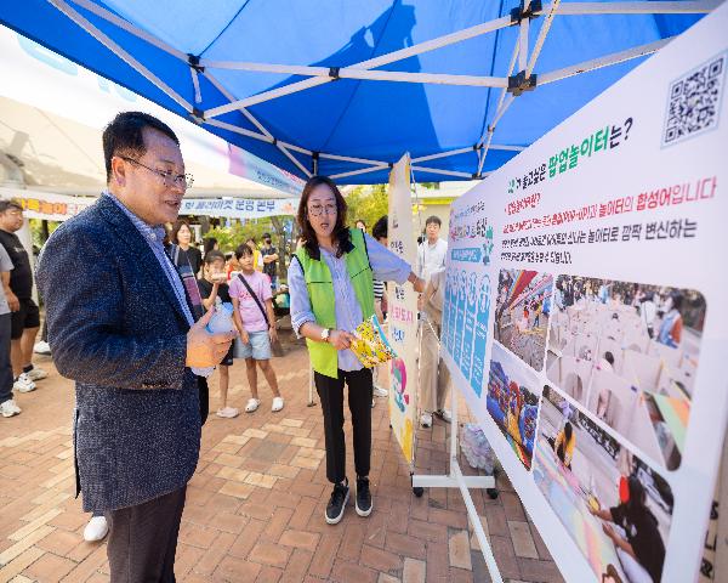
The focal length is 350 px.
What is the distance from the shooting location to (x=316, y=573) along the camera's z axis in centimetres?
202

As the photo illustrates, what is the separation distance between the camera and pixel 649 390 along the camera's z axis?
0.65 m

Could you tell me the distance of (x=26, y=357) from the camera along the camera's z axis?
5.04 m

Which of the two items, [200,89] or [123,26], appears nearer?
[123,26]

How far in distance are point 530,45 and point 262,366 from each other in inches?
164

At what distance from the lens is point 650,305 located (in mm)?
655

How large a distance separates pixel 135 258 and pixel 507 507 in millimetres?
2832

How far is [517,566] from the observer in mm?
2053

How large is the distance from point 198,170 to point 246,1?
5.52 meters

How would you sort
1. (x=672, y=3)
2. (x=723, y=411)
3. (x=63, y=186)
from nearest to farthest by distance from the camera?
1. (x=723, y=411)
2. (x=672, y=3)
3. (x=63, y=186)

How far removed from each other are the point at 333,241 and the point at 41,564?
263cm

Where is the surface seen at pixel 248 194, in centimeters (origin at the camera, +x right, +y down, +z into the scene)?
(-263, -219, 792)

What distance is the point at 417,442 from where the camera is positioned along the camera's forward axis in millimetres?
3402

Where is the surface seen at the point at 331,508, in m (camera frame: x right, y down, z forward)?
(-0.22, 1.50, 2.41)

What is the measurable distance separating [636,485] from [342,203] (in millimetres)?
1994

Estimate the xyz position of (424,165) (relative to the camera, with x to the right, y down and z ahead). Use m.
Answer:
(0.92, -1.93, 5.35)

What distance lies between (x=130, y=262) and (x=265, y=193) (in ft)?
23.8

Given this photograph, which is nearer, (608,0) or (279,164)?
(608,0)

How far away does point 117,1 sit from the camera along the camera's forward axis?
209 cm

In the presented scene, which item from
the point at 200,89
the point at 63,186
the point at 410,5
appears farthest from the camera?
the point at 63,186

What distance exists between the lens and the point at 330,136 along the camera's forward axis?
4.25m

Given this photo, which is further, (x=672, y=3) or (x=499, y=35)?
(x=499, y=35)

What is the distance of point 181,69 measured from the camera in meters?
2.77
